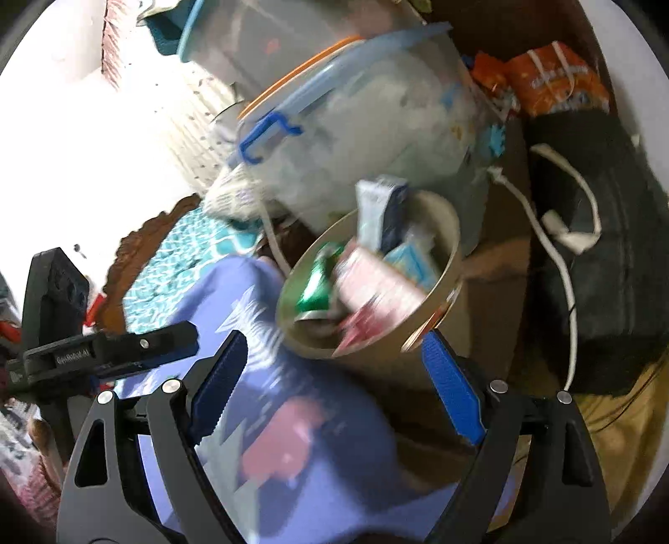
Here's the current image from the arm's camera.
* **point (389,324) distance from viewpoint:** 21.6cm.
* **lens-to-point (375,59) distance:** 22.3cm.
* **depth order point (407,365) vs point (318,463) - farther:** Point (407,365).
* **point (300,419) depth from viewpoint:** 14.6cm.
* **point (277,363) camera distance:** 20.0cm.
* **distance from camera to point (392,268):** 23.8cm.
